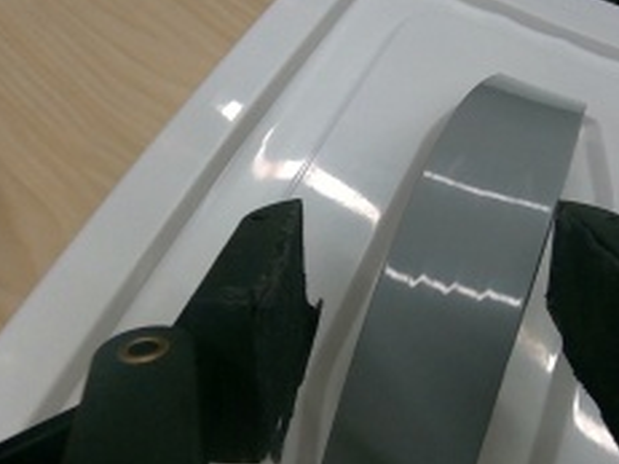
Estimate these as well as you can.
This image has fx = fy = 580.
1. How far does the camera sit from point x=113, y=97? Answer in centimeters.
32.6
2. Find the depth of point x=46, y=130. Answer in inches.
12.4
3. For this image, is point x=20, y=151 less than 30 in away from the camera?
yes
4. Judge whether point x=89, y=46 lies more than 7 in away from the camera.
yes
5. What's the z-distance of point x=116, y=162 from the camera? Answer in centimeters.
30.6
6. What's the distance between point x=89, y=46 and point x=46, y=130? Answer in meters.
0.061
